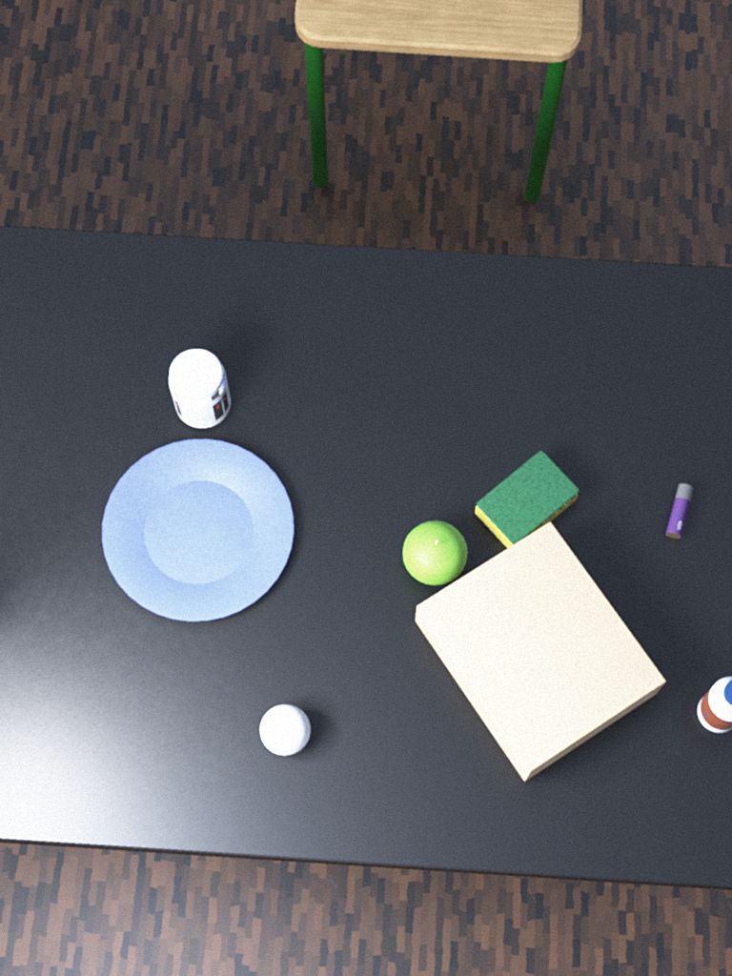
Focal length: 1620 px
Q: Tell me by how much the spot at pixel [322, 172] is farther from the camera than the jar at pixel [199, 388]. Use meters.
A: 1.0
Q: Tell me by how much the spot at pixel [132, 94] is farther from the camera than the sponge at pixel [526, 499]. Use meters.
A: 1.0
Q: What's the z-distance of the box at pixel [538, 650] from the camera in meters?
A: 1.8
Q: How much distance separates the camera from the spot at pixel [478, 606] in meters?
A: 1.8
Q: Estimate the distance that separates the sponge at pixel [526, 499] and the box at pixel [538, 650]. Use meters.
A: 0.2
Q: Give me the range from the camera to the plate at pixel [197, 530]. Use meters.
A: 1.9
